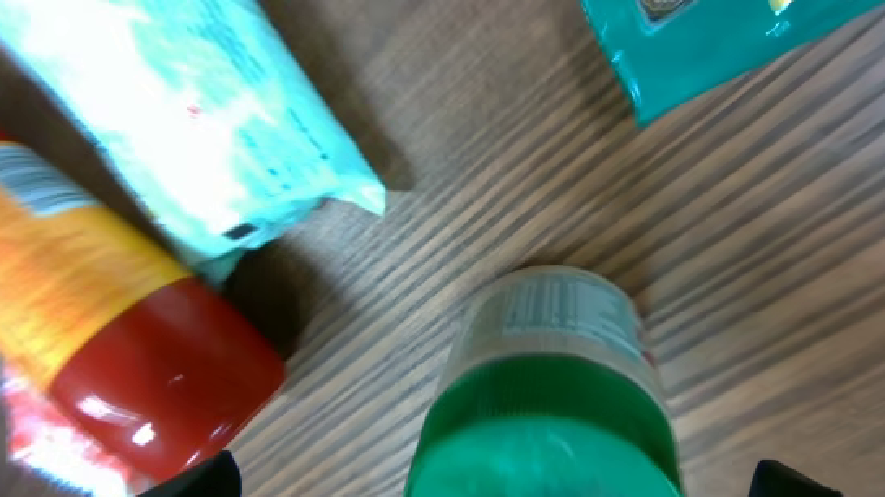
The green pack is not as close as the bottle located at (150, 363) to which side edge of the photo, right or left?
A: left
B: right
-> A
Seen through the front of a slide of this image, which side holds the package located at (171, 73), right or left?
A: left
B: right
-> A
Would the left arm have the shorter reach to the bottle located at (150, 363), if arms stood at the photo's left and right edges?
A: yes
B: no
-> A
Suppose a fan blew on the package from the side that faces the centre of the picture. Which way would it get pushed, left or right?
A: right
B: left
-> B
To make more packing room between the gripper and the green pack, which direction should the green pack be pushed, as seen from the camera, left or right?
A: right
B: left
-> A
